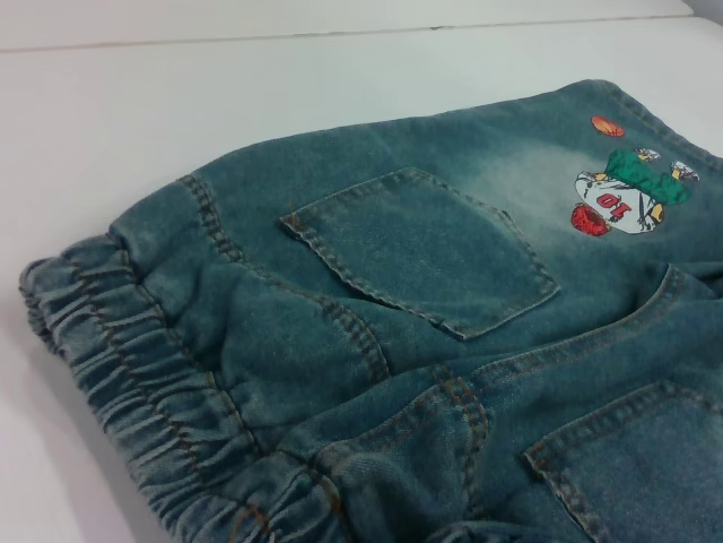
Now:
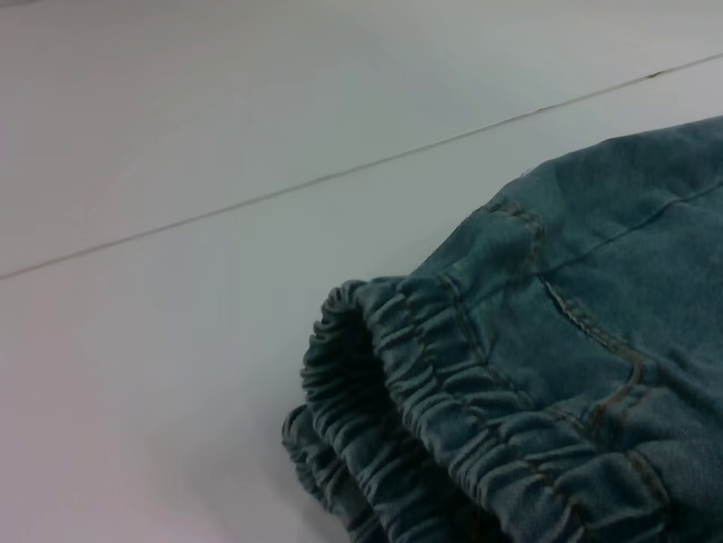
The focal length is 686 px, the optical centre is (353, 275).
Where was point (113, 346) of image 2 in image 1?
out of view
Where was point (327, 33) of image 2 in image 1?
out of view
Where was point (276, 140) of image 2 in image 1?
out of view
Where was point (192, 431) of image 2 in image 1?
out of view
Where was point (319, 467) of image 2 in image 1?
[49, 313]
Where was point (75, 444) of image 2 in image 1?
out of view
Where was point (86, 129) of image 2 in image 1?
out of view
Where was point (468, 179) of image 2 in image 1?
[245, 85]
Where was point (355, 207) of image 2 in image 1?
[131, 86]
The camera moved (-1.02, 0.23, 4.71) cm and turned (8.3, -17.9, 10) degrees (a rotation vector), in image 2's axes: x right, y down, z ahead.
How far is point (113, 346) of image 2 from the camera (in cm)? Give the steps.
In image 1: out of view, so can't triangulate
Estimated depth ≈ 29.7 cm
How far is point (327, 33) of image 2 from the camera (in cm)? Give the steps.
In image 1: out of view, so can't triangulate
Estimated depth ≈ 64.4 cm
